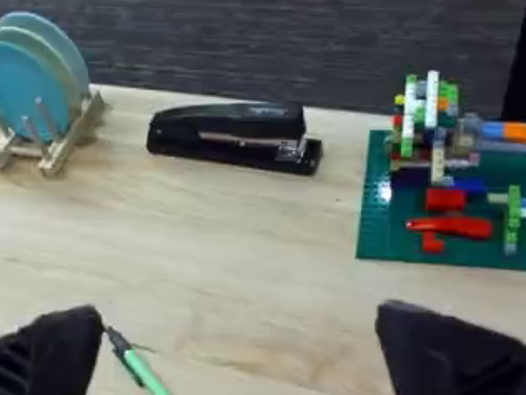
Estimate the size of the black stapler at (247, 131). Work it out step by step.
Actual size ≈ 17.3 cm
Opposite edges: (152, 118), (320, 142)
Apparent size = √((320 − 152)² + (142 − 118)²) = 170 px
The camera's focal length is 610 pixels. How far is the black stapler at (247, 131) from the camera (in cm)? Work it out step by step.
Depth = focal length × actual size / apparent size = 610 × 17.3 / 170 = 62.1 cm
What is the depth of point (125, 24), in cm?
247.3
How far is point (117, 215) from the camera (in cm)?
60.6
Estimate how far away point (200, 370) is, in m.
0.493
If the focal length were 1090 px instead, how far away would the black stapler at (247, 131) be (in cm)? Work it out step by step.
Depth = focal length × actual size / apparent size = 1090 × 17.3 / 170 = 110.9 cm
